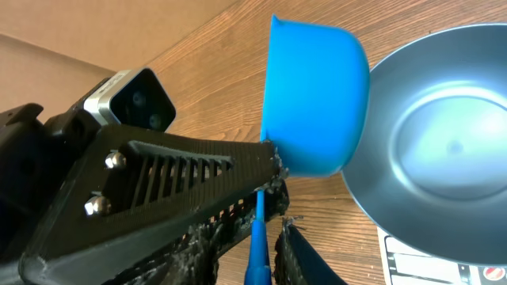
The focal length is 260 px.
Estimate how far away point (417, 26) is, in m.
0.294
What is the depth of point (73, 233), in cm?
7.5
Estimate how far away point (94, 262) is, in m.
0.076
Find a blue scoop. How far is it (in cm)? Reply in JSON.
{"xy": [318, 76], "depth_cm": 10.5}
